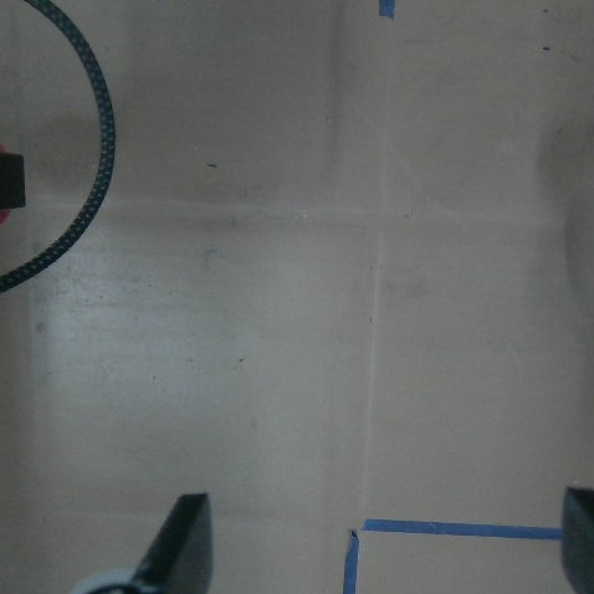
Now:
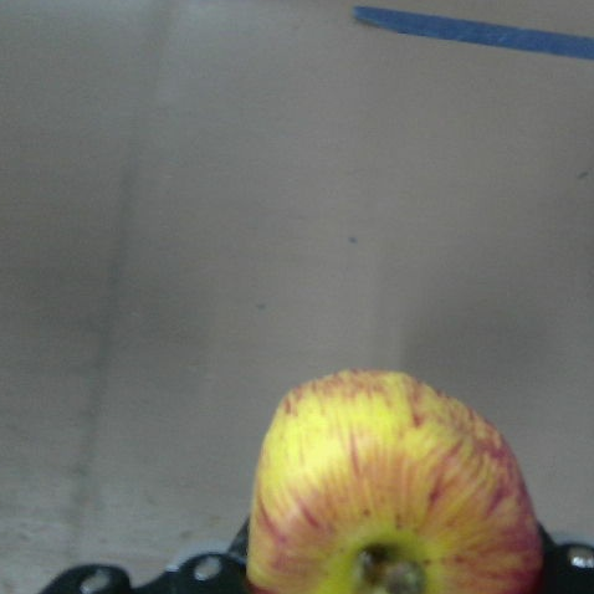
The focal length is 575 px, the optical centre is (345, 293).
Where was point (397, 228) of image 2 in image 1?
out of view
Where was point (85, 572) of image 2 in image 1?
on the gripper
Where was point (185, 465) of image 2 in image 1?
[74, 152]
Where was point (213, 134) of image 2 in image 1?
out of view
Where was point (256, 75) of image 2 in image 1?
out of view
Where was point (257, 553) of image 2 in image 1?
moved
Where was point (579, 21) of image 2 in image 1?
out of view
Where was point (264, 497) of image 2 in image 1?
moved
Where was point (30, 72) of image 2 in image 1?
out of view
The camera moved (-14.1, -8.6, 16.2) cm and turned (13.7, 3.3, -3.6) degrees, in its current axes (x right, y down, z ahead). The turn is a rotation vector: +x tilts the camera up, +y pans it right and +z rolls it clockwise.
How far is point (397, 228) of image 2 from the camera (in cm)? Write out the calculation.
In image 1: out of view, so can't triangulate
Depth ≈ 24.6 cm
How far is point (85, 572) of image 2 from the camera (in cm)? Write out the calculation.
In image 1: it moves with the camera, so can't triangulate
Depth ≈ 10.6 cm
